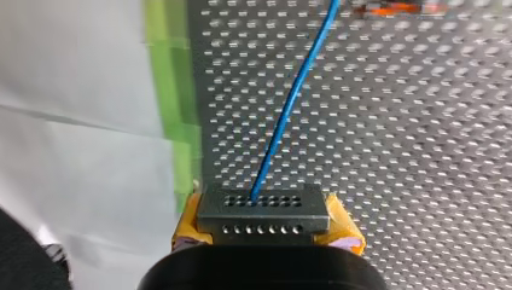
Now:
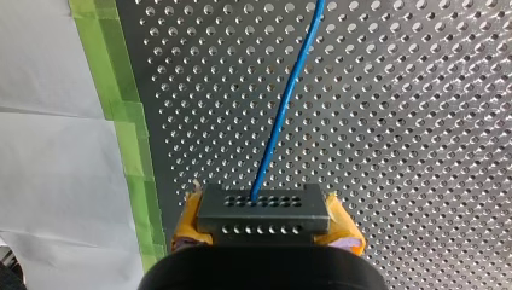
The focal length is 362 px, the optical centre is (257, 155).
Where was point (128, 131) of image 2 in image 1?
[183, 151]
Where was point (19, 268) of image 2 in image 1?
[66, 265]
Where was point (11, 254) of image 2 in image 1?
[61, 251]
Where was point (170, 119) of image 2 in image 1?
[221, 143]
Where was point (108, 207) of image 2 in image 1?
[155, 219]
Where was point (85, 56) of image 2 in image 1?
[152, 80]
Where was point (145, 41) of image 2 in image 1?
[207, 70]
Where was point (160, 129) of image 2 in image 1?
[210, 152]
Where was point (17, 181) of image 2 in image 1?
[76, 186]
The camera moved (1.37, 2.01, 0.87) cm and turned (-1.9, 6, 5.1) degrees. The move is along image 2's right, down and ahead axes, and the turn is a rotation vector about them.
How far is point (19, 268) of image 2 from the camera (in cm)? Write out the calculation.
In image 1: (66, 265)
Lens distortion: small
Without the rotation = (66, 265) rotated by (1.9, -6, -5.1) degrees = (28, 277)
Shift in x = 28 - 19 = 9 px, too small to triangulate
Depth ≈ 68.1 cm
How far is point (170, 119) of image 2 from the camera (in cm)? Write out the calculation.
In image 1: (221, 143)
Lens distortion: small
Without the rotation = (221, 143) rotated by (1.9, -6, -5.1) degrees = (181, 136)
Shift in y = 136 - 119 = 17 px
Pixels from centre = 136 - 155 = -19 px
Depth = (focal length · move down - pixels from centre · move ahead) / shift = (362 · 2.01 - (-19) · 0.87) / 17 = (727.62 - (-16.53)) / 17 = 744.15 / 17 = 43.8 cm
